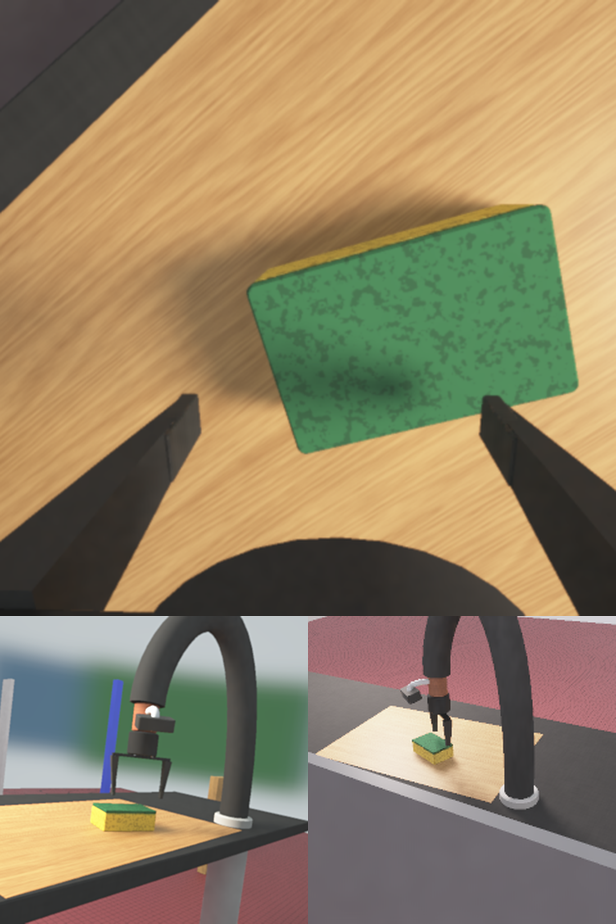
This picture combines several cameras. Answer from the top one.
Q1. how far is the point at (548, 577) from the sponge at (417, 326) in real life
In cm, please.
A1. ~16.8 centimetres.

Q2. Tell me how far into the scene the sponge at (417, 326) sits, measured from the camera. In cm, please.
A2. ~15.0 centimetres.

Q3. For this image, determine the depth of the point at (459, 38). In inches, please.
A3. ~6.4 inches.

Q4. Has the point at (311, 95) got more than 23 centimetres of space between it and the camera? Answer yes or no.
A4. No.

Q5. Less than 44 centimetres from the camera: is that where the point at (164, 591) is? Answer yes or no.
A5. Yes.

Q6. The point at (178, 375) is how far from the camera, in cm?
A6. ~20.5 centimetres.

